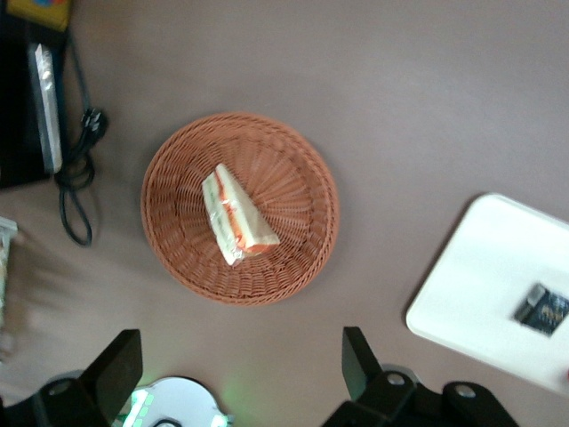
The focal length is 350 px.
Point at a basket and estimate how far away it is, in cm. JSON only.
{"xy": [177, 237], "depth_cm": 55.5}
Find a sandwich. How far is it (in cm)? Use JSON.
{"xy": [236, 217], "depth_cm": 45.9}
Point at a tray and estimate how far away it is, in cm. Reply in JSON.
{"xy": [470, 286], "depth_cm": 56.6}
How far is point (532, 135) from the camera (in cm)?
49.6
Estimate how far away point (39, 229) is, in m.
0.597
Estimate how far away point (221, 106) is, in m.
0.516
